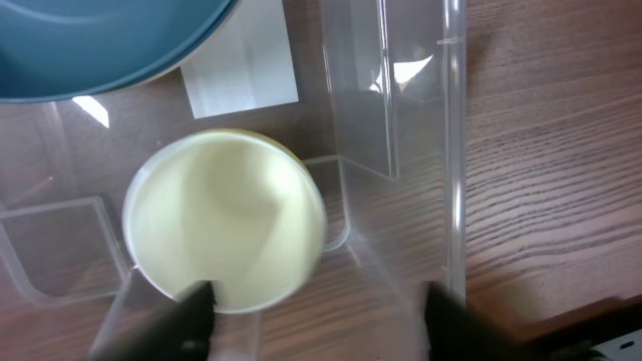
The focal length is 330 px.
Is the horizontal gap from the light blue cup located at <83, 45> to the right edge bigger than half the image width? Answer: yes
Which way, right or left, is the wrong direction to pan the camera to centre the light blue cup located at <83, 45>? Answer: right
